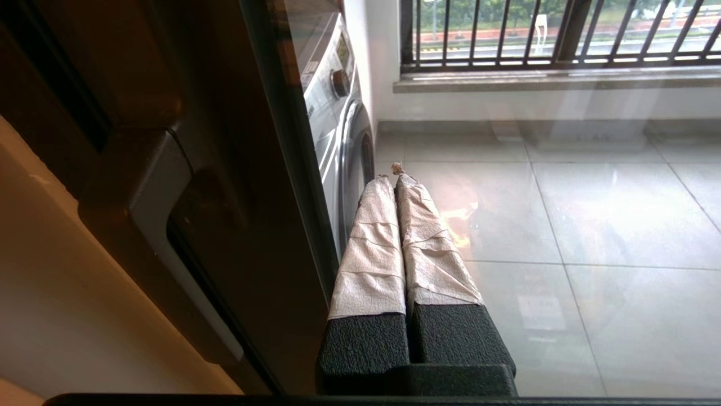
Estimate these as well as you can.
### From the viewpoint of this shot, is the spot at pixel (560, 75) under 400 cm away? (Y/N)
Y.

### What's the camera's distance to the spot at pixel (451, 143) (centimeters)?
201.1 cm.

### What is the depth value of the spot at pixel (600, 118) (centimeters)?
190.4 cm.

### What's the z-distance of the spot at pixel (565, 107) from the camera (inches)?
74.9 in.

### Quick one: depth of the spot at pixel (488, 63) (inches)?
78.4 in.

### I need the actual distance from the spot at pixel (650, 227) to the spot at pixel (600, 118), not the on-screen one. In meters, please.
0.697 m.

